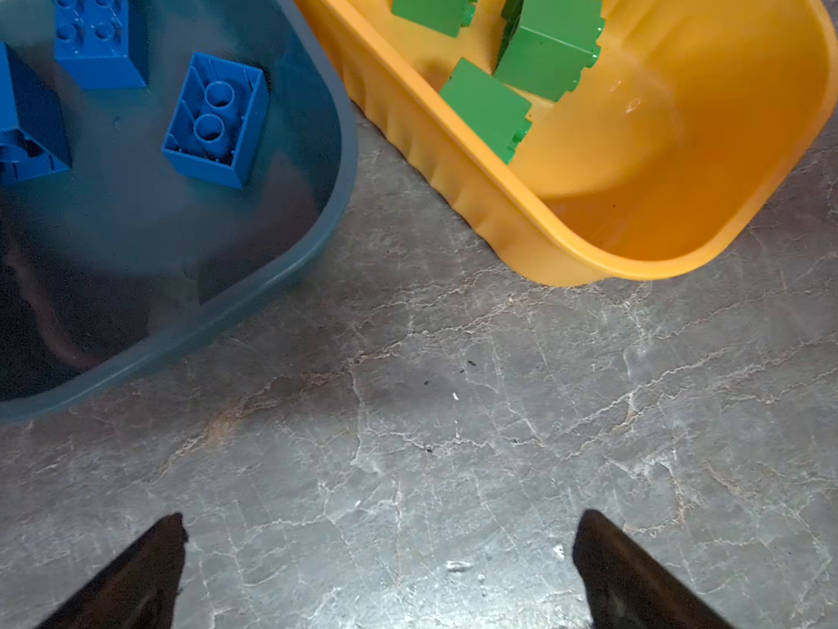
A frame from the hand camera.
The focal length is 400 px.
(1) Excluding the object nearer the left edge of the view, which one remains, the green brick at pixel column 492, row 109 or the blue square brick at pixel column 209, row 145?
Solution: the green brick
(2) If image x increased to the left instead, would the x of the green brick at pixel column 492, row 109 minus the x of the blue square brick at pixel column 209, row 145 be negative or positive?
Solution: negative
